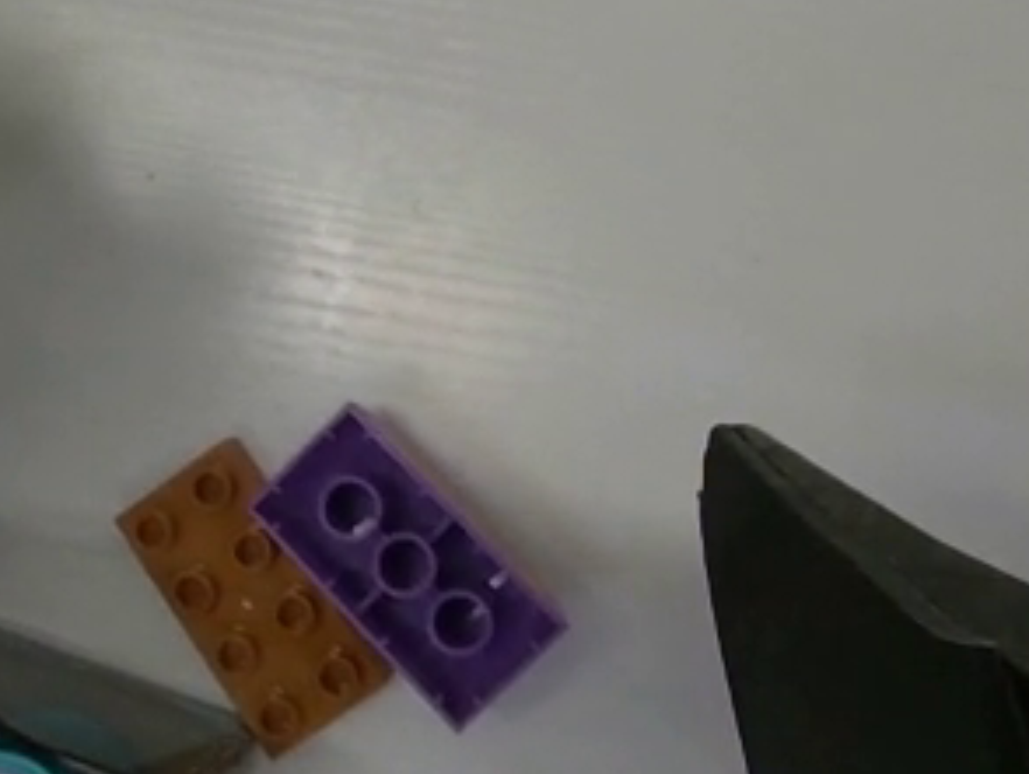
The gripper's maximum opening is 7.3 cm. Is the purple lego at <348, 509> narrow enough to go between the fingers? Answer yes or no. yes
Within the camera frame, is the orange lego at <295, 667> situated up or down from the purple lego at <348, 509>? down
